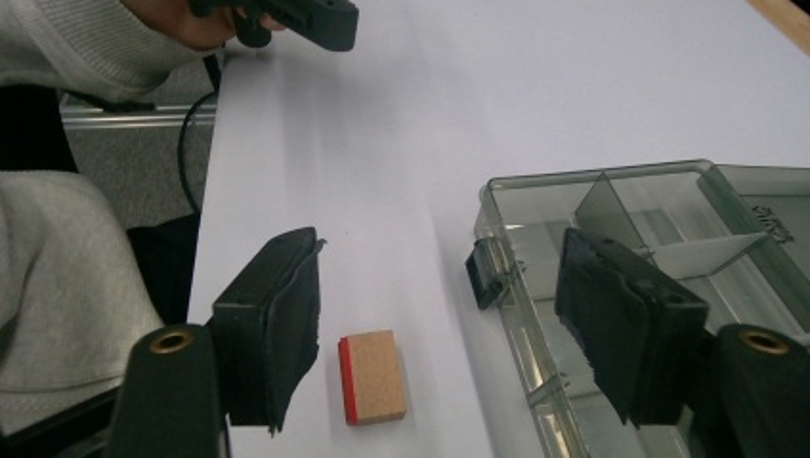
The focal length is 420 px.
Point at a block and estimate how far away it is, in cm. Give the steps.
Position in the image: (373, 376)
Edges: (366, 332), (378, 423)
Size in pixels = sqrt((378 - 366)^2 + (423 - 332)^2) = 92 px
Real size: about 3.7 cm
Depth = focal length * real size / size in pixels = 420 * 3.7 / 92 = 16.9 cm
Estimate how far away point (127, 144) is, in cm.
111.8
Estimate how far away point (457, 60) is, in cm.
32.7
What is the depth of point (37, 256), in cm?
22.6
